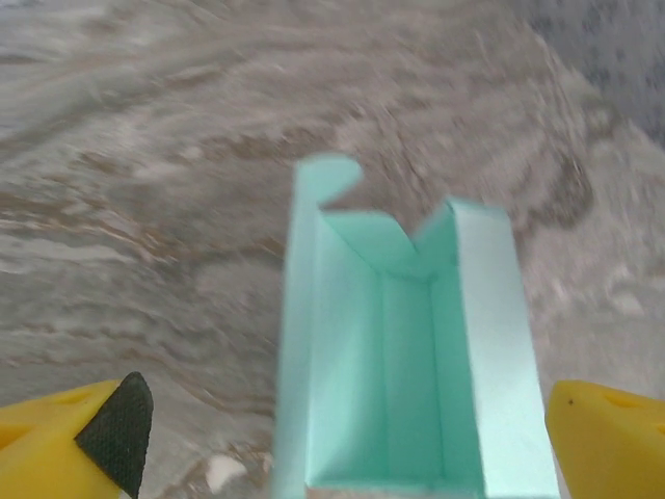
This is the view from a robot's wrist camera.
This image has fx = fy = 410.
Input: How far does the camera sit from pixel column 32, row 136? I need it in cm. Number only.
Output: 30.5
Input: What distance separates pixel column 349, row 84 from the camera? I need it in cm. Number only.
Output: 41.2
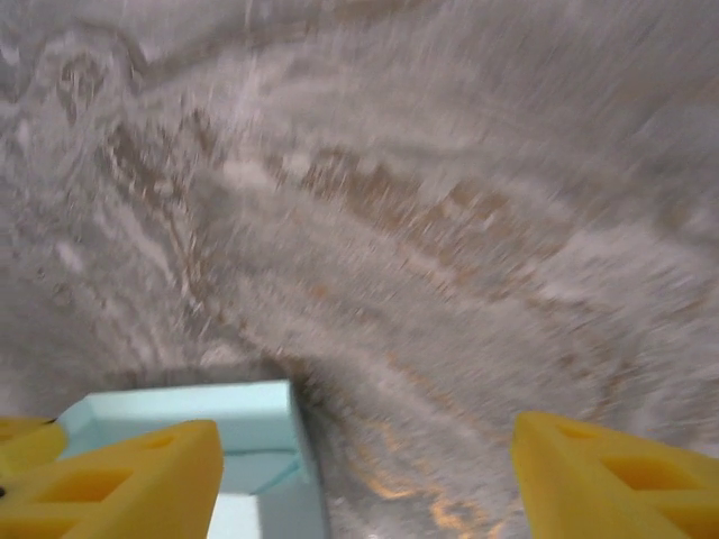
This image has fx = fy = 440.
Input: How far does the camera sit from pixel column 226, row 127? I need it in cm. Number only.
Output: 24.0
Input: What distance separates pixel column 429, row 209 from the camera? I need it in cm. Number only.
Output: 18.9
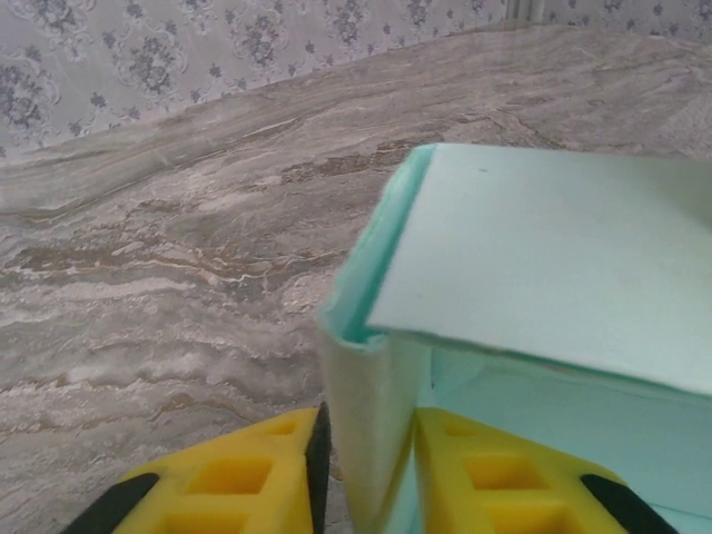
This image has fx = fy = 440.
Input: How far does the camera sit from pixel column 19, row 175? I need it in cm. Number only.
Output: 31.8
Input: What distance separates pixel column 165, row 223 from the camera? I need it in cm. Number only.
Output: 25.2
